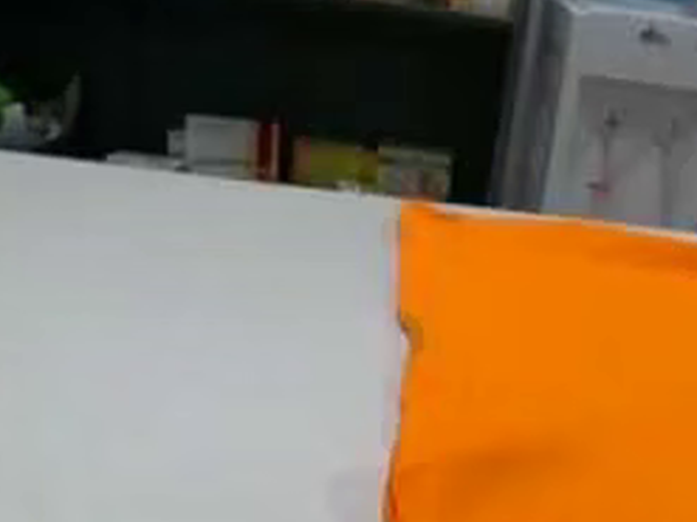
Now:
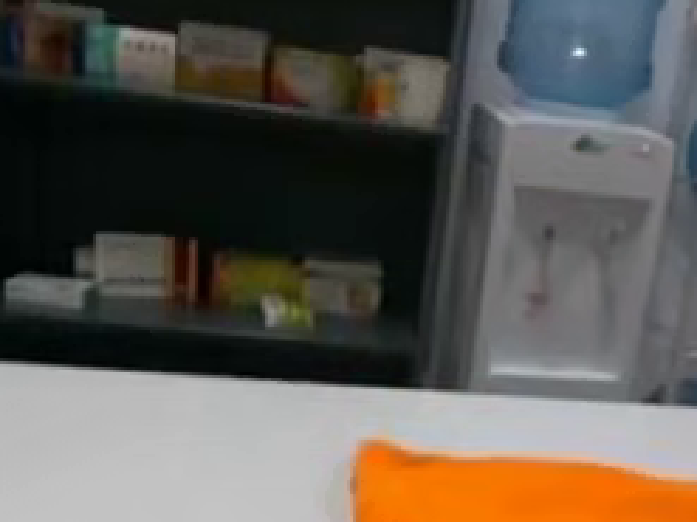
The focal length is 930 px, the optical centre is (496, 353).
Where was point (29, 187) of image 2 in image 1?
[126, 72]
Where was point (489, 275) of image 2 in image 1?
[553, 162]
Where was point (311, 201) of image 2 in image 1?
[387, 92]
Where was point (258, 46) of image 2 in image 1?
out of view
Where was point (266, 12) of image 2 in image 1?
out of view
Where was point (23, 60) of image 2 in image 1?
out of view
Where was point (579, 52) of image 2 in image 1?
out of view
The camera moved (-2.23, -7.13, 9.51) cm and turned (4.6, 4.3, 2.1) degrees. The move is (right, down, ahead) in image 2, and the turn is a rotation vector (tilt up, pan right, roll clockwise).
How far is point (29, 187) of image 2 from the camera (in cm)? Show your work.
Match in image 1: (126, 72)
Lens distortion: small
Without the rotation = (126, 72) rotated by (-4.6, -4.3, -2.1) degrees = (42, 159)
Parallax in y = 159 - 187 = -28 px
Pixels from centre = 159 - 353 = -194 px
Depth = (focal length * move down - pixels from centre * move ahead) / parallax = (930 * (-7.13) - (-194) * 9.51) / (-28) = (-6630.9 - (-1844.94)) / (-28) = -4785.96 / (-28) = 170.9 cm
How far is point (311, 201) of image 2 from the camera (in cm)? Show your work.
Match in image 1: (387, 92)
Lens distortion: small
Without the rotation = (387, 92) rotated by (-4.6, -4.3, -2.1) degrees = (310, 174)
Parallax in y = 174 - 201 = -27 px
Pixels from centre = 174 - 353 = -179 px
Depth = (focal length * move down - pixels from centre * move ahead) / parallax = (930 * (-7.13) - (-179) * 9.51) / (-27) = (-6630.9 - (-1702.29)) / (-27) = -4928.61 / (-27) = 182.5 cm
